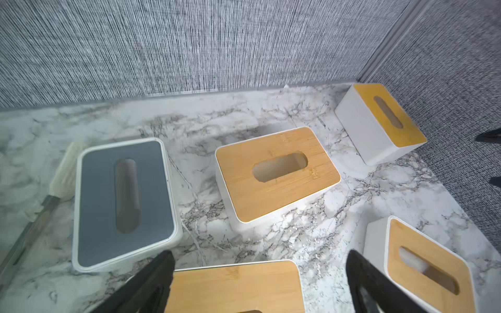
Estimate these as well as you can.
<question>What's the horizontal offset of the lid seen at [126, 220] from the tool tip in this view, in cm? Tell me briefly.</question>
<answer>Roughly 18.7 cm to the left for the lid seen at [126, 220].</answer>
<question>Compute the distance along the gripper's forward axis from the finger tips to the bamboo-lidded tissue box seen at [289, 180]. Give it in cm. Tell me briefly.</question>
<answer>Approx. 18.5 cm.</answer>
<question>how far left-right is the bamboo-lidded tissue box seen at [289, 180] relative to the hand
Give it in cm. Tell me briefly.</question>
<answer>For the bamboo-lidded tissue box seen at [289, 180]: 5.7 cm to the right.</answer>
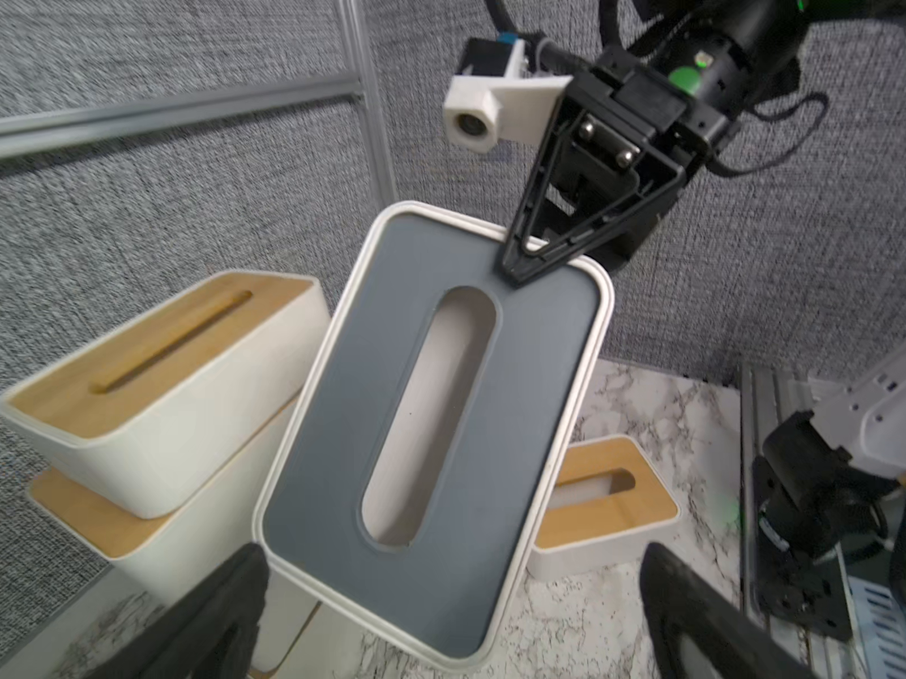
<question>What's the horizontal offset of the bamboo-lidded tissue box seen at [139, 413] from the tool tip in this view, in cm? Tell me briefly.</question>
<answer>Roughly 15.9 cm to the left for the bamboo-lidded tissue box seen at [139, 413].</answer>
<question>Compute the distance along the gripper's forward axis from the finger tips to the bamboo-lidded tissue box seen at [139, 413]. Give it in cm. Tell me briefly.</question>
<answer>Approx. 9.9 cm.</answer>
